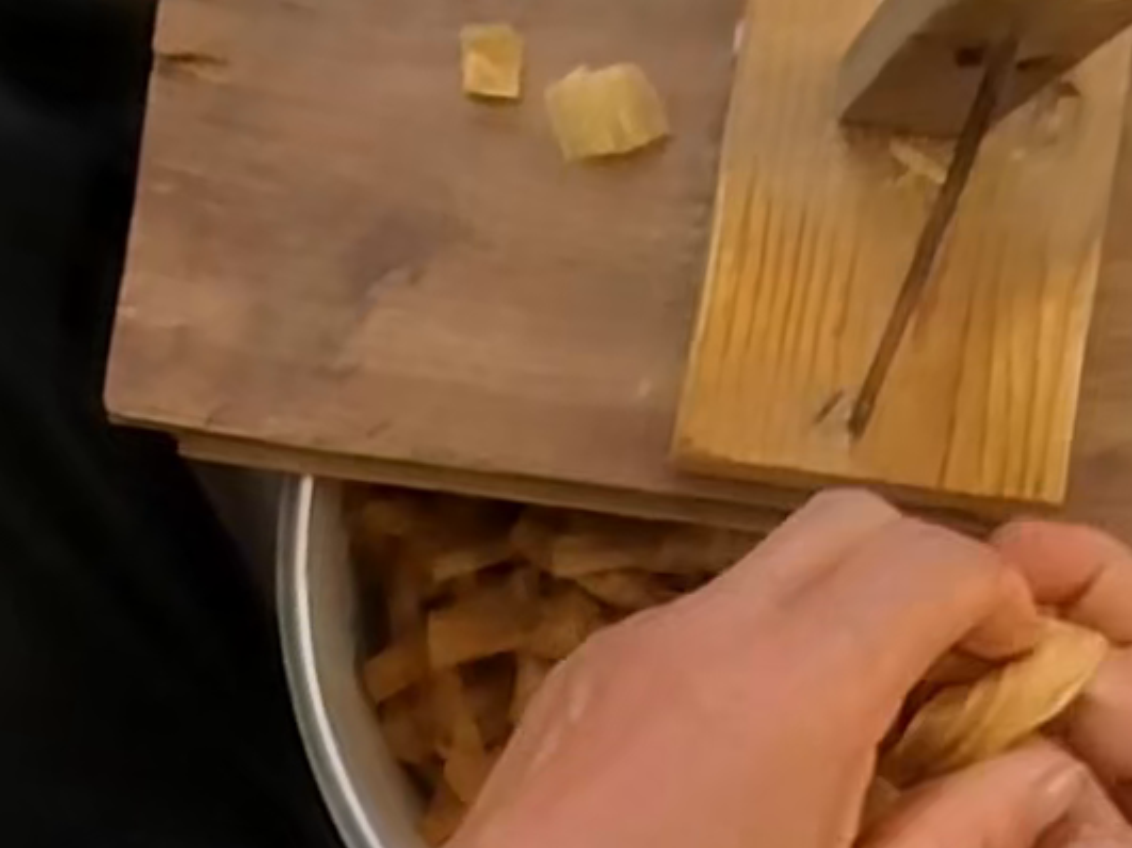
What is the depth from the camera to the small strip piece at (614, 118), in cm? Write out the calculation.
Edges: (546, 113), (667, 113)
Real span across the view ≈ 3.0 cm
Apparent span = 667 − 546 = 121 px
Focal length ≈ 1440 px
Depth = focal length × real span / apparent span = 1440 × 3.0 / 121 = 35.7 cm
